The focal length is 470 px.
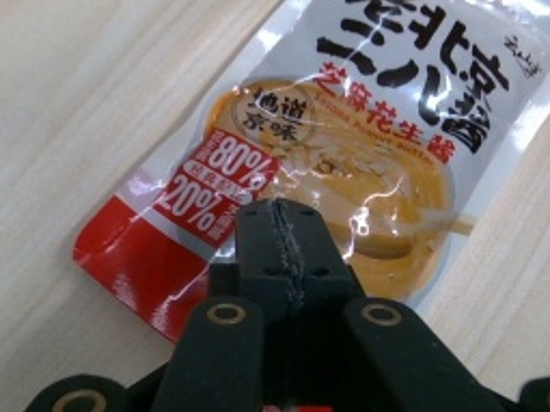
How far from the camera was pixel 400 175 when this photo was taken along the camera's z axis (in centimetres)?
13.7

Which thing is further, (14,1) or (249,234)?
(14,1)

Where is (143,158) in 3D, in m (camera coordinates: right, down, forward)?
(-0.039, -0.014, 0.136)

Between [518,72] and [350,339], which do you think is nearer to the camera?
[350,339]

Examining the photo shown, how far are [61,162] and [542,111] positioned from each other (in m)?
0.16

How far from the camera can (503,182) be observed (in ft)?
0.53

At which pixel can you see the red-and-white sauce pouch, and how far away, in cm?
(337, 134), 13.6 cm

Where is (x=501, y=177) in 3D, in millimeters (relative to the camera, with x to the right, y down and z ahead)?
(73, -9, 159)

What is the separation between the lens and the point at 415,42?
15.0 cm

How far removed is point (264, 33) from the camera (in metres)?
0.15

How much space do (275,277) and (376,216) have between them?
0.204ft

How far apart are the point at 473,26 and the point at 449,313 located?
0.09m

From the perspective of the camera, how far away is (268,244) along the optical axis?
86mm

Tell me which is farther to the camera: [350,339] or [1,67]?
[1,67]

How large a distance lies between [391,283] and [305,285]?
6.3 cm

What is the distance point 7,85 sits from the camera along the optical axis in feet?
0.43

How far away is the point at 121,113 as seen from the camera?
137 mm

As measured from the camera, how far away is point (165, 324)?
4.70 inches
